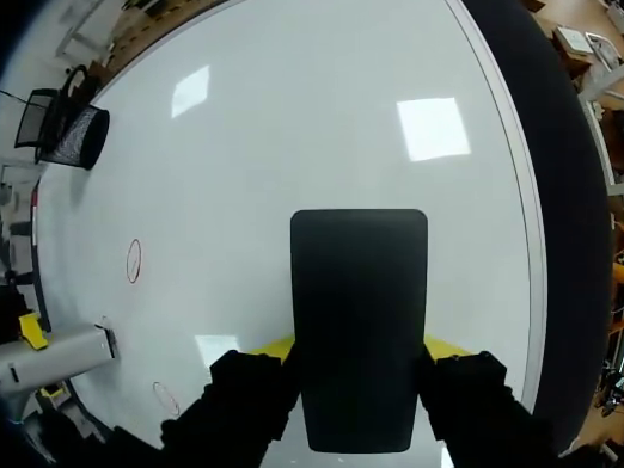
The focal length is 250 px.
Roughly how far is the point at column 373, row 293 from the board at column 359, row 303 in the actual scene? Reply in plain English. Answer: The segment joining the point at column 373, row 293 and the board at column 359, row 303 has a length of 0.007 meters.
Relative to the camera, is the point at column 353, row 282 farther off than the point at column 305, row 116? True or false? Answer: false
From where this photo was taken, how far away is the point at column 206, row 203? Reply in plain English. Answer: In camera coordinates, the point at column 206, row 203 has a depth of 0.178 meters.
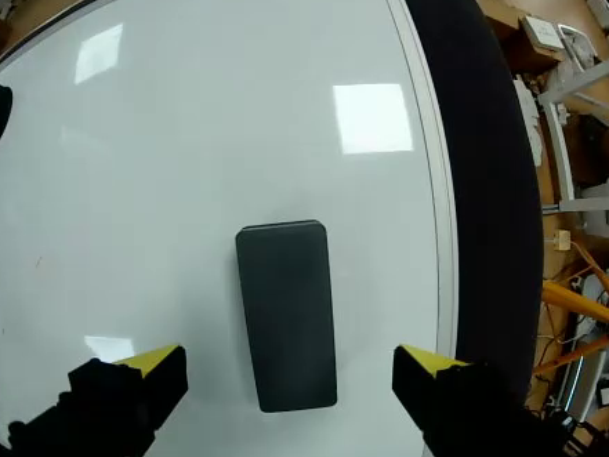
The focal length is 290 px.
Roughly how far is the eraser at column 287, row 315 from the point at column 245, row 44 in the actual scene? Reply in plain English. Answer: The segment joining the eraser at column 287, row 315 and the point at column 245, row 44 has a length of 0.190 meters.
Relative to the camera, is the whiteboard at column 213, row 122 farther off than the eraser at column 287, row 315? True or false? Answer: true
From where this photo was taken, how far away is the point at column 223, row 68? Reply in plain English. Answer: In camera coordinates, the point at column 223, row 68 has a depth of 0.182 meters.
